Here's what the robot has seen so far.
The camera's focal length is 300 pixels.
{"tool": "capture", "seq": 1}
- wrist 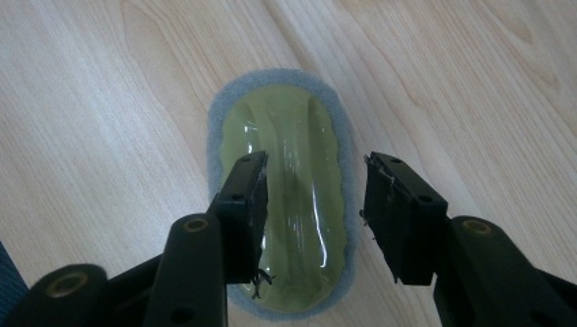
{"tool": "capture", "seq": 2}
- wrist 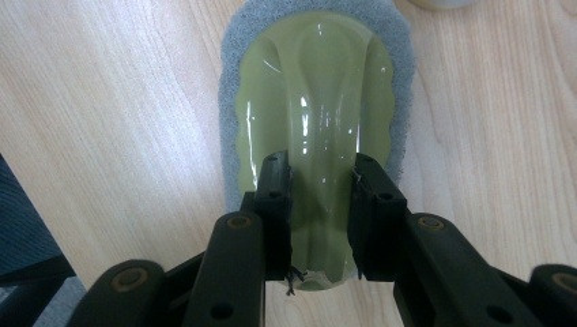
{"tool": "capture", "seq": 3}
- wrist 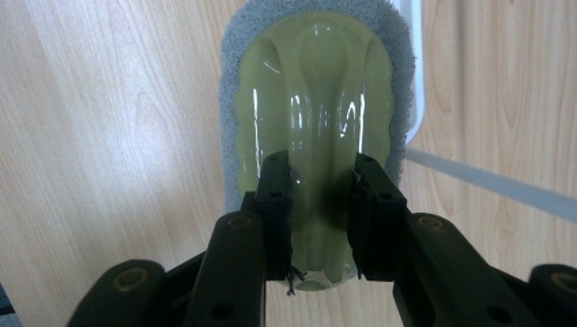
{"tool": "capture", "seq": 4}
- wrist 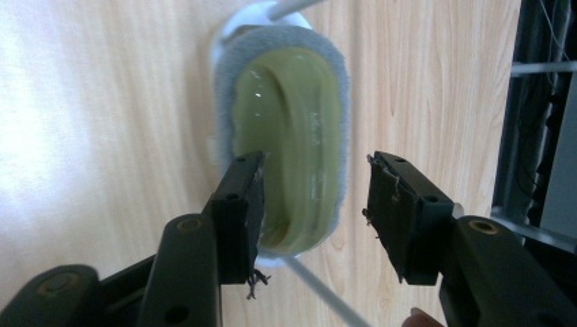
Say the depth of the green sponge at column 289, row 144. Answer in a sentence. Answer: The depth at the green sponge at column 289, row 144 is 142 mm.
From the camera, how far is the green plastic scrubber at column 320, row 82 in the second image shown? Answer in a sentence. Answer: The depth at the green plastic scrubber at column 320, row 82 in the second image shown is 84 mm.
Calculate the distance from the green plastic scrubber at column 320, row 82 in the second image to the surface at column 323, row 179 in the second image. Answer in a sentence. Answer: The direct distance between the green plastic scrubber at column 320, row 82 in the second image and the surface at column 323, row 179 in the second image works out to 28 mm.
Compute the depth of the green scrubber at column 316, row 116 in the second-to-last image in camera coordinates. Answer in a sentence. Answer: From where the picture was taken, the green scrubber at column 316, row 116 in the second-to-last image is about 86 mm away.
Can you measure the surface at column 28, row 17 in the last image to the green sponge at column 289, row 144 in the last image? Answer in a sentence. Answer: Going straight from the surface at column 28, row 17 in the last image to the green sponge at column 289, row 144 in the last image covers 135 mm.
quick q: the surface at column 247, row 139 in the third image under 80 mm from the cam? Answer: no
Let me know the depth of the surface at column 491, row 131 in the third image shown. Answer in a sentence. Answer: The surface at column 491, row 131 in the third image shown has a depth from the camera of 254 mm.
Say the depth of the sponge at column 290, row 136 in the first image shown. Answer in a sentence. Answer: Looking through the camera, the sponge at column 290, row 136 in the first image shown is about 146 mm away.
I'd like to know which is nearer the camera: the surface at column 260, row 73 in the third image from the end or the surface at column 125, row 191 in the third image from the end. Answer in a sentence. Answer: Of the surface at column 260, row 73 in the third image from the end and the surface at column 125, row 191 in the third image from the end, the lower depth value goes to the surface at column 260, row 73 in the third image from the end.
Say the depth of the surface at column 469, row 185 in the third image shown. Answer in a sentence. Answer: Measured from the camera, the surface at column 469, row 185 in the third image shown is 263 mm away.
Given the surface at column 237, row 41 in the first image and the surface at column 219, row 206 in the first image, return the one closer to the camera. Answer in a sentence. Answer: Out of the surface at column 237, row 41 in the first image and the surface at column 219, row 206 in the first image, closest to the camera is the surface at column 219, row 206 in the first image.
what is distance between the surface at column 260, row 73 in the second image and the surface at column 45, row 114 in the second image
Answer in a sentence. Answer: The surface at column 45, row 114 in the second image lies at a distance from the surface at column 260, row 73 in the second image of about 153 mm.
